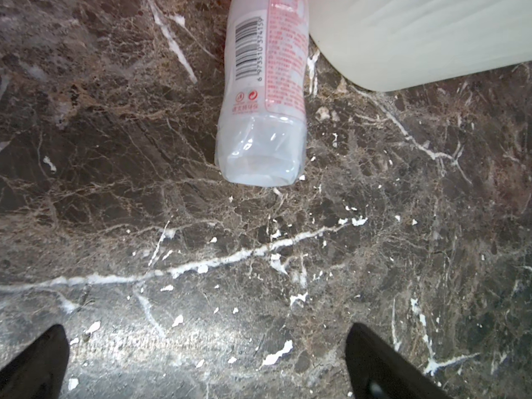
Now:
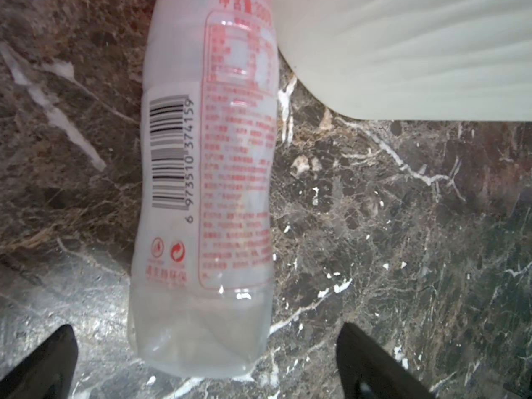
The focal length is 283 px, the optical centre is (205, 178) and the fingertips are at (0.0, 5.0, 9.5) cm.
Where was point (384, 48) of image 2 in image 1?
[373, 12]
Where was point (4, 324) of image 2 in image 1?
[133, 164]
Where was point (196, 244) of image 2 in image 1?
[264, 90]
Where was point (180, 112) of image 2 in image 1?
[255, 25]
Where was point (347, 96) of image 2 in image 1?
[355, 58]
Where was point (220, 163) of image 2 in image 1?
[277, 51]
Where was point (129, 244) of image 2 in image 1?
[207, 134]
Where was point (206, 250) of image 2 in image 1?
[269, 93]
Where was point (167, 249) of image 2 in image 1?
[246, 95]
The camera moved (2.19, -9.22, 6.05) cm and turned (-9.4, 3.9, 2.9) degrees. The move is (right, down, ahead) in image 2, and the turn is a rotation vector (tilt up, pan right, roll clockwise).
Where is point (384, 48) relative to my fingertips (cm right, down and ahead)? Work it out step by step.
In image 1: (373, 12)
Lens distortion: small, but non-square pixels can throw off triangulation
Depth by eye: about 12.2 cm
Right of the camera: about 7.7 cm
Down from the camera: about -5.2 cm
Offset = (right, down, depth) - fingertips = (7.7, -5.2, 12.2) - (0.0, 5.0, 9.5) = (7.7, -10.2, 2.7) cm
Between the fingers? no
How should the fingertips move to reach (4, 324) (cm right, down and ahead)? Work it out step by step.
In image 1: (133, 164)
Lens distortion: small
With the camera's turn undone = (133, 164) rotated by (9.4, -3.9, -2.9) degrees = (108, 120)
Disparity in y = 120 - 324 = -204 px
Pixels from centre = 120 - 178 = -58 px
Depth = (focal length * move down - pixels from centre * move ahead) / disparity = (283 * (-9.22) - (-58) * 6.05) / (-204) = (-2609.26 - (-350.9)) / (-204) = -2258.36 / (-204) = 11.1 cm
Right of the camera: about -7.9 cm
Down from the camera: about 5.4 cm
Offset = (right, down, depth) - fingertips = (-7.9, 5.4, 11.1) - (0.0, 5.0, 9.5) = (-7.9, 0.4, 1.6) cm
Between the fingers? no
